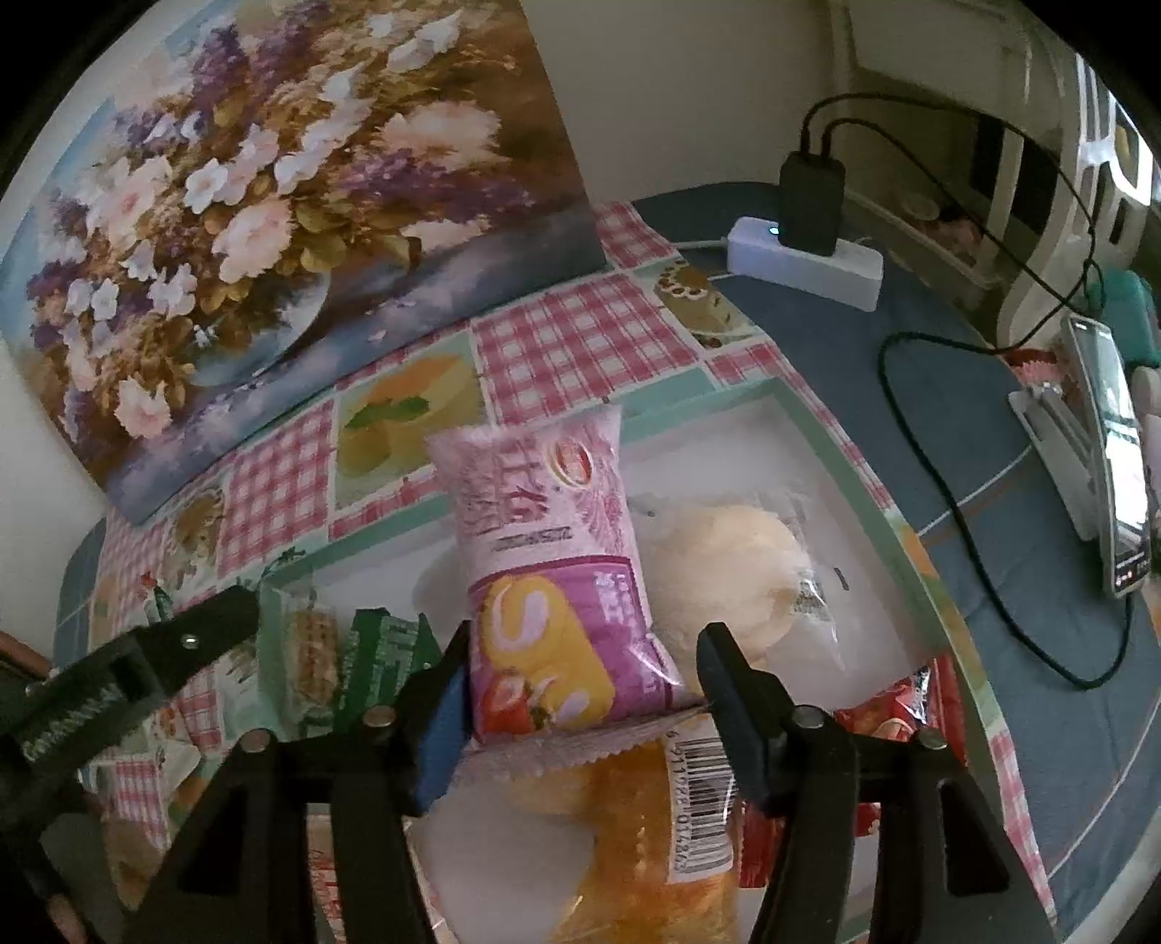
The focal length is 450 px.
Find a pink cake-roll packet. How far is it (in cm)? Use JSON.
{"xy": [566, 653], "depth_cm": 9.1}
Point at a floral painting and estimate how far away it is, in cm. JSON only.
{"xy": [308, 185], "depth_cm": 20.2}
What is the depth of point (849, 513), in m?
0.169
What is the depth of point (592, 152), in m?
0.320
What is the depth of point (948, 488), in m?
0.176
